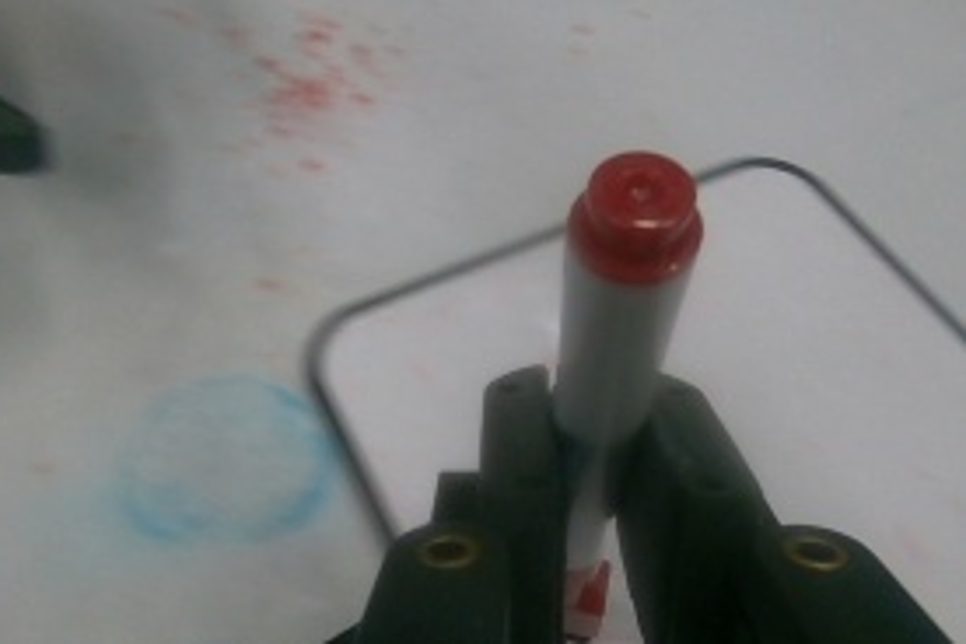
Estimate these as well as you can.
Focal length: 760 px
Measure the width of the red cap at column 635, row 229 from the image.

11mm

